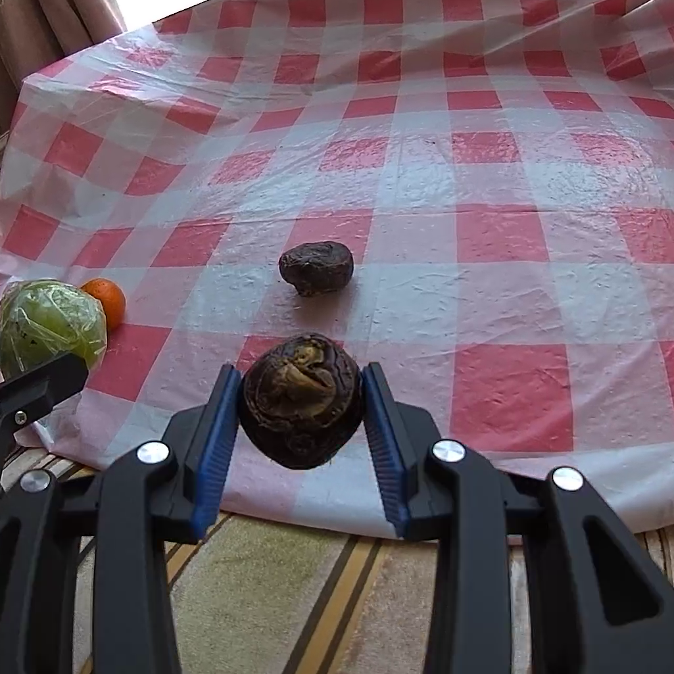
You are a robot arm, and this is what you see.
Suppose the green fruit at (43, 317) leans over sideways onto the dark wrinkled fruit at (298, 412). Which side of the green fruit at (43, 317) should be propped, left or right, camera's view?
Answer:
Right
In the image, which direction should the dark wrinkled fruit at (298, 412) be nudged to increase its distance from the green fruit at (43, 317), left or right?
Answer:
Right
